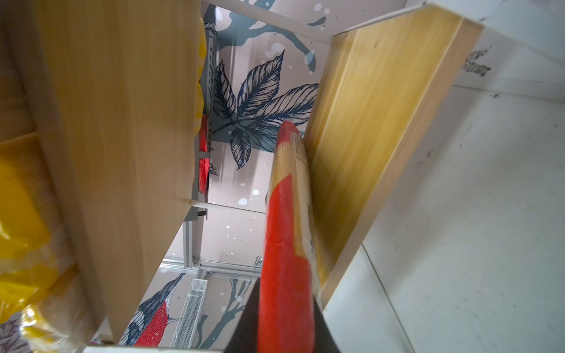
Q1. Between the spot at pixel (377,174) and the spot at pixel (497,20), which is further from where the shot was taken?
A1. the spot at pixel (377,174)

Q2. Along the viewing direction, how far away is the spot at pixel (251,206)?
A2. 706 mm

Q3. From the camera, how far is the spot at pixel (154,174)?
A3. 194 mm

Q4. Does the spot at pixel (73,331) fall at a range of less than 70 mm from the camera?
A4. nope

Q5. Can you tell how far the spot at pixel (455,241) is from the camera?
A5. 219 mm

Q6. Please report the distance between the lens and the spot at pixel (256,36).
A6. 443 mm

